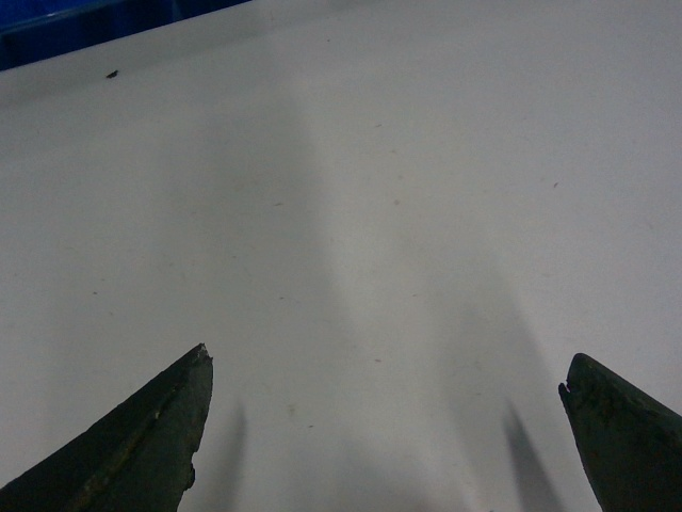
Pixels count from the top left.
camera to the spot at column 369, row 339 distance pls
Approx. 15.1 centimeters.
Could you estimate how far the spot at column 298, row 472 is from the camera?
Approx. 13.4 centimeters.
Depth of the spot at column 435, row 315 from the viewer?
Approx. 15.2 centimeters.
